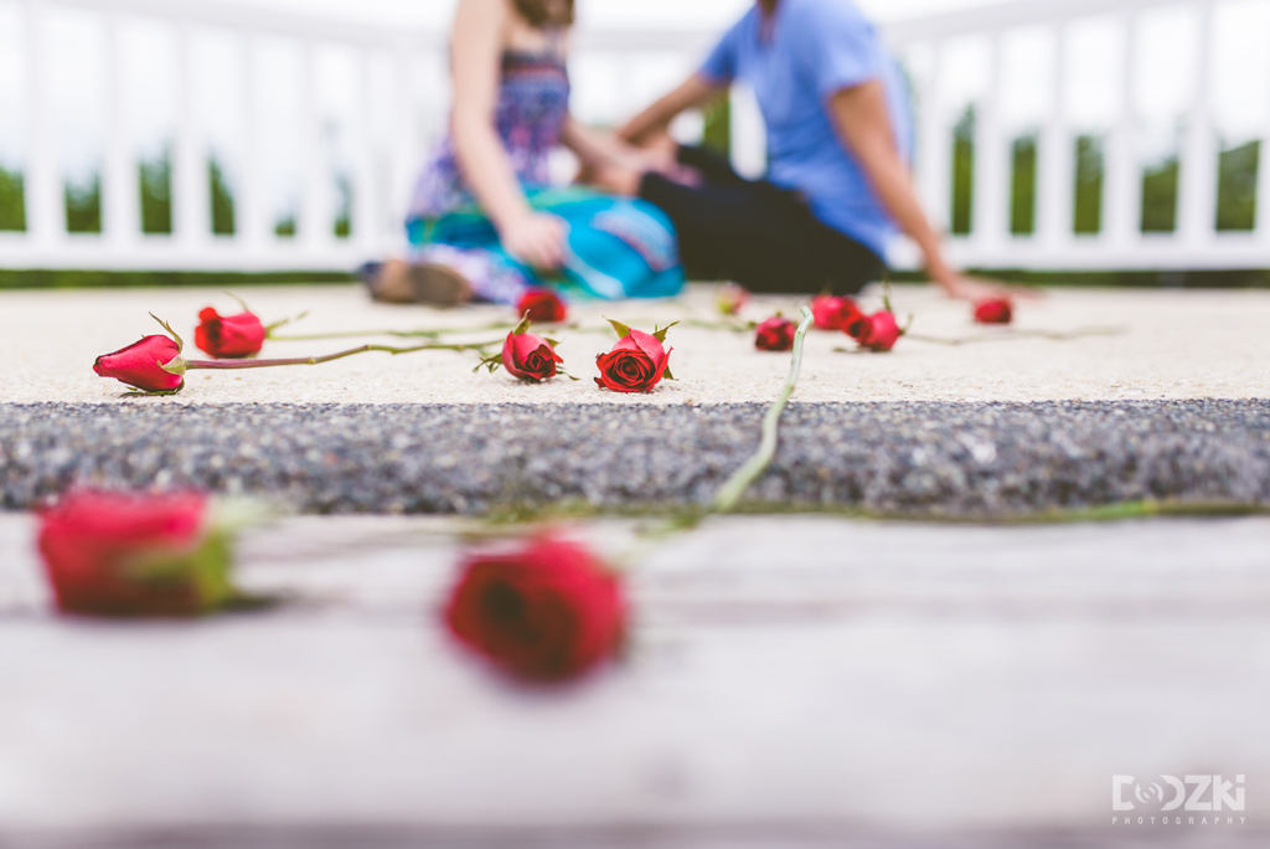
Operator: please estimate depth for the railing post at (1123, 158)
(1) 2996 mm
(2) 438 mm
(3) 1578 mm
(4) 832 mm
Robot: 1
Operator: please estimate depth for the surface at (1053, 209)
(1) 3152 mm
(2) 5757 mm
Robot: 1
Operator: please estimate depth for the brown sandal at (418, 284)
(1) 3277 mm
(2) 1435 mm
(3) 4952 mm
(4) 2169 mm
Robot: 4
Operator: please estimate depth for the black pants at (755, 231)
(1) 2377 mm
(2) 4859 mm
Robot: 1
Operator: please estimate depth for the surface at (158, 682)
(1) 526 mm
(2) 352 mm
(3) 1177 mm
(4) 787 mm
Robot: 4
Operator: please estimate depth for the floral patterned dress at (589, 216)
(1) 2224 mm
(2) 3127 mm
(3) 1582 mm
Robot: 1
